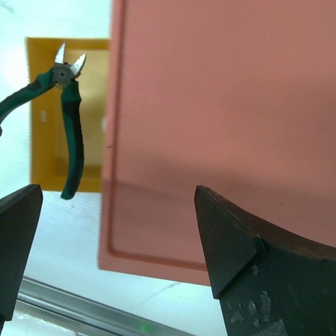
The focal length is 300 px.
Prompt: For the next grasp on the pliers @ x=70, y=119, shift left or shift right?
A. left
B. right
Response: A. left

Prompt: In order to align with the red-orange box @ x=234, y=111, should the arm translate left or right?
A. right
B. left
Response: A. right

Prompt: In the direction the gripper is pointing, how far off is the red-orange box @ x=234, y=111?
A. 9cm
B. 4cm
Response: B. 4cm

